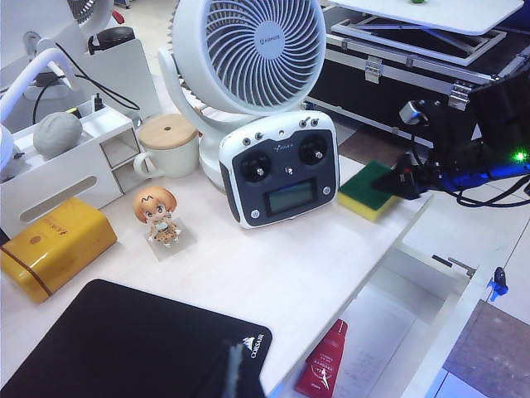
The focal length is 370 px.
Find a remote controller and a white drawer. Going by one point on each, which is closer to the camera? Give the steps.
Remote controller: at (281, 170), depth: about 53.3 cm
White drawer: at (418, 319), depth: about 61.8 cm
Comparison: 53.3 < 61.8
Closer: remote controller
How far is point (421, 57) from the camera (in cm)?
160.2
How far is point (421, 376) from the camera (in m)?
0.440
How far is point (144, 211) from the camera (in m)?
0.516
